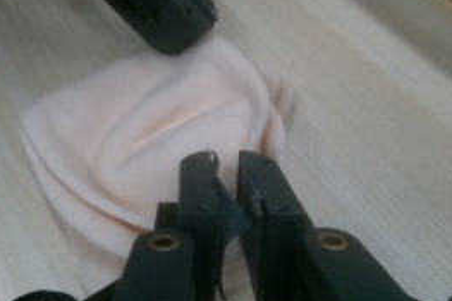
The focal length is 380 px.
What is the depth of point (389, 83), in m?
0.14
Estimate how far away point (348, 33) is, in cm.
15.8
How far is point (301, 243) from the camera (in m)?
0.07
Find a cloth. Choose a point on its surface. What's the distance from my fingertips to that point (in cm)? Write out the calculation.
Where the fingertips would meet: pixel (219, 178), depth ~ 11.2 cm
Cloth: pixel (162, 109), depth ~ 11.7 cm
Forward = object depth - fingertip depth = 11.7 - 11.2 = 0.5 cm
Right of the fingertips ~ -1.7 cm
Down from the fingertips ~ -2.1 cm
Straight-line distance = sqrt(forward**2 + right**2 + down**2) = sqrt(0.5**2 + (-1.7)**2 + (-2.1)**2) = 2.7 cm
